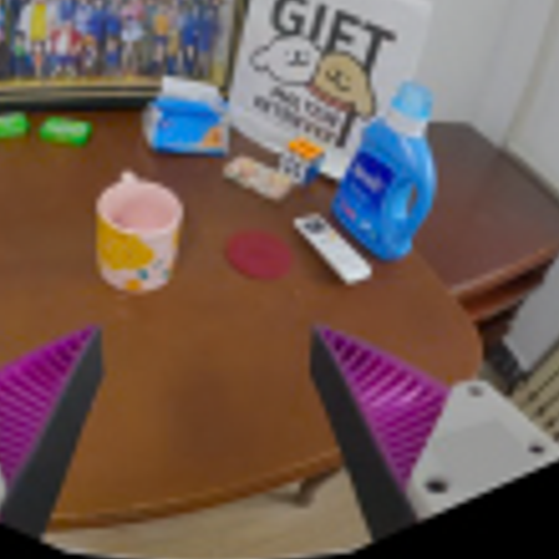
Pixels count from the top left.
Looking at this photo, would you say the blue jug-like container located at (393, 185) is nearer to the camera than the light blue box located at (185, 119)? yes
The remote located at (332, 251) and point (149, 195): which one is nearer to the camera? Point (149, 195) is closest.
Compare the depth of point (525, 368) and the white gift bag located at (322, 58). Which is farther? Point (525, 368) is the farther one.
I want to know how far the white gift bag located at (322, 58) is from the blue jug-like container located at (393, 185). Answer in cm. Somewhere around 25.4 centimeters.
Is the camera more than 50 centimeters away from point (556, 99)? yes
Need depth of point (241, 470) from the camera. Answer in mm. That's 397 millimeters.
